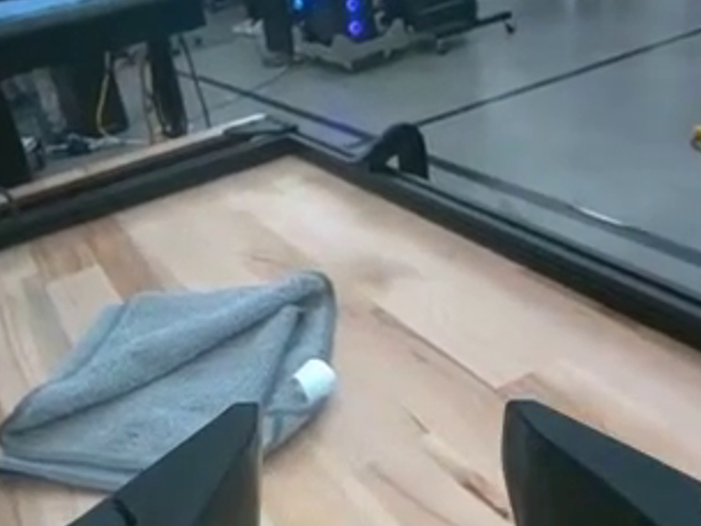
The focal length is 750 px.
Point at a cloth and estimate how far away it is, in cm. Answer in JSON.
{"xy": [183, 354], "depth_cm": 42.3}
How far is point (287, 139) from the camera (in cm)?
75.8
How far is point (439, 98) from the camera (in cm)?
383.5
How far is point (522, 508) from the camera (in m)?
0.098
